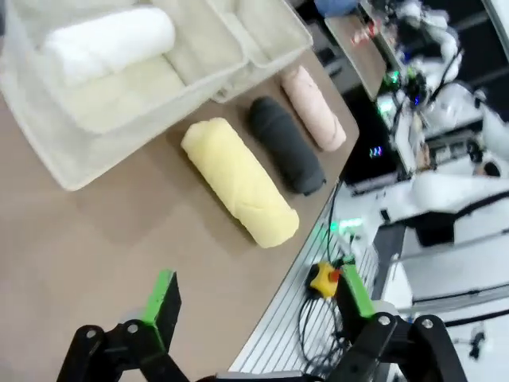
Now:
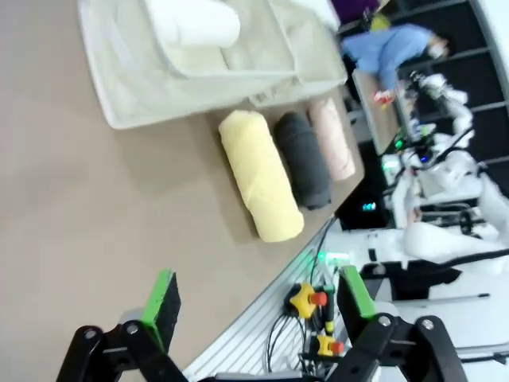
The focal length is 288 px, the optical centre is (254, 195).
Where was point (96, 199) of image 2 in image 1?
[76, 269]
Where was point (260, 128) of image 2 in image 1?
[224, 135]
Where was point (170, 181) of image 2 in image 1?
[145, 222]
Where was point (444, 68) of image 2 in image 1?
out of view
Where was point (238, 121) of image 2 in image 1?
[198, 135]
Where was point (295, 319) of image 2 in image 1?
[321, 300]
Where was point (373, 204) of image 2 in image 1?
[378, 148]
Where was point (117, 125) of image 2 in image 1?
[72, 187]
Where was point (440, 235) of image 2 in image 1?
[449, 181]
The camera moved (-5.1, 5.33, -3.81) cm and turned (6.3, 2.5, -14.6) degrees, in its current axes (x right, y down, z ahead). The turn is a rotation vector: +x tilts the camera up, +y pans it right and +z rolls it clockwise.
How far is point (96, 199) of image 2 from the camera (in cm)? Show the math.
Same point in image 1: (76, 269)
Lens distortion: too large to triangulate
Depth ≈ 29.5 cm
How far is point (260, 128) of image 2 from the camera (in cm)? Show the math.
Same point in image 1: (224, 135)
Lens distortion: small
With the camera's turn undone = (224, 135) rotated by (-6.3, -2.5, 14.6) degrees = (224, 160)
Disparity in x = 224 − 260 = -36 px
Pixels from centre = 224 − 254 = -30 px
Depth = (focal length × move right − pixels from centre × move ahead) / disparity = (288 × (-5.1) − (-30) × (-3.81)) / (-36) = (-1468.8 − 114.3) / (-36) = -1583.1 / (-36) = 44.0 cm
